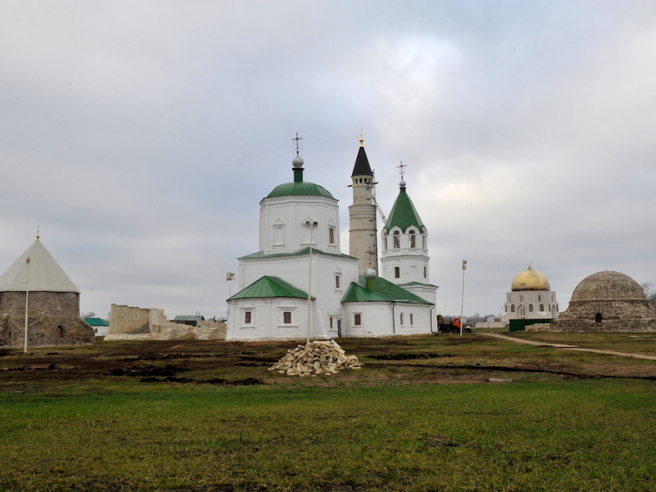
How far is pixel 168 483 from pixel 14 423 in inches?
212

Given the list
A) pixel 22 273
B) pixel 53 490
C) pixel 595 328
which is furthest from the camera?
pixel 595 328

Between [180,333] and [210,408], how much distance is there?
47.5m

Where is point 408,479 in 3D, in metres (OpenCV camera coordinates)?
(0.96, 2.76, 7.53)

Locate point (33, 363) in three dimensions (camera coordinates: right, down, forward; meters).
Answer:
(-12.98, 5.19, 28.07)

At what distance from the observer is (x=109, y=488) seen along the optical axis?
23.9 feet

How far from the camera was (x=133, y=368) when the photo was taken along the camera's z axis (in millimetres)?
25135

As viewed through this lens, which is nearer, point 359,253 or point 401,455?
point 401,455

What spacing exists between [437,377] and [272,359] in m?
10.6

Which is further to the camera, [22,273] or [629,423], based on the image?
[22,273]

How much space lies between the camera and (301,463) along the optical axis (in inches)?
324

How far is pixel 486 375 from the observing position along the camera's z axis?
20597mm

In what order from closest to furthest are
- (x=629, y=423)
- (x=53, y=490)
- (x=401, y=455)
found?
(x=53, y=490) < (x=401, y=455) < (x=629, y=423)

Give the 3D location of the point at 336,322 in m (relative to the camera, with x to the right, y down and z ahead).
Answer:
(0.71, 6.22, 52.06)

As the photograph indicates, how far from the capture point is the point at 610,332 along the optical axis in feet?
181

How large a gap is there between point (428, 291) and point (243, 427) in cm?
6277

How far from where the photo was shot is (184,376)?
21746 millimetres

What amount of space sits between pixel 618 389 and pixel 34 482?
13.5m

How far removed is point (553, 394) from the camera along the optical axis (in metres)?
15.0

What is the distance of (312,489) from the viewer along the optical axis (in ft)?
23.5

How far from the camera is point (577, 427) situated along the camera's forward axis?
34.6 ft

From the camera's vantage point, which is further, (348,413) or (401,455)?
(348,413)

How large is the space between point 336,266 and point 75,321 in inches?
818
